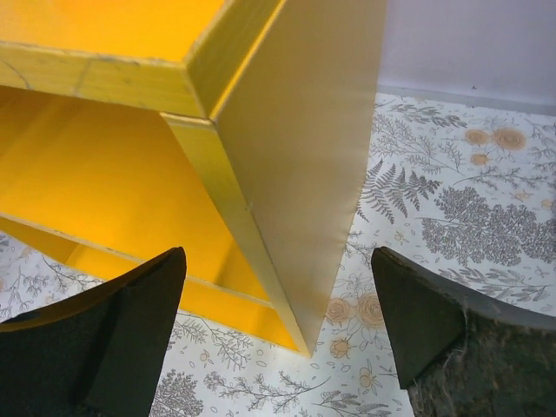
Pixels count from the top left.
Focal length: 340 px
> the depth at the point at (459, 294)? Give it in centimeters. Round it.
Roughly 9 cm.
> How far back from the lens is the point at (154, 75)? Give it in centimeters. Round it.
6 cm, roughly.
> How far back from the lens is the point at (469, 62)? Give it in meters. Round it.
The camera is 0.48 m from the point at (469, 62).
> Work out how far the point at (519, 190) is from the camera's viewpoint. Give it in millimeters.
It's roughly 413 mm from the lens.
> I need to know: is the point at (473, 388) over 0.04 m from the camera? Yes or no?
yes
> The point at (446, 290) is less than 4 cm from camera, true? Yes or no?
no
